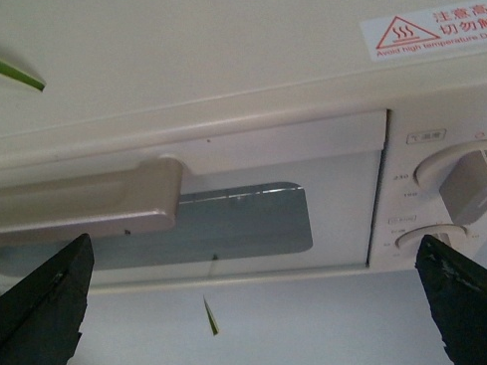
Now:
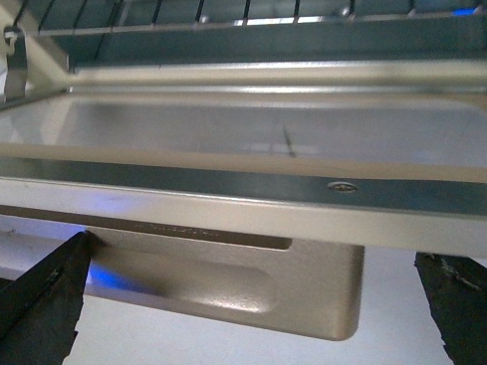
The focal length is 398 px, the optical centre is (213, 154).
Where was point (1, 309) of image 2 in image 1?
on the gripper
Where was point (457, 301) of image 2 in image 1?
on the gripper
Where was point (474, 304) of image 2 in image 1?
on the gripper
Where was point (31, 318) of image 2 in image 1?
on the gripper
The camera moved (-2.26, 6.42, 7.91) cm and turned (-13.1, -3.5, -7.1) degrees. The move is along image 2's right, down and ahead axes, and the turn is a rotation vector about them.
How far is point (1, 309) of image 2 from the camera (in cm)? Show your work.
Same point in image 1: it moves with the camera, so can't triangulate
Depth: about 7.1 cm
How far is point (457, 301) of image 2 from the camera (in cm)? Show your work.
Same point in image 1: it moves with the camera, so can't triangulate
Depth: about 8.3 cm
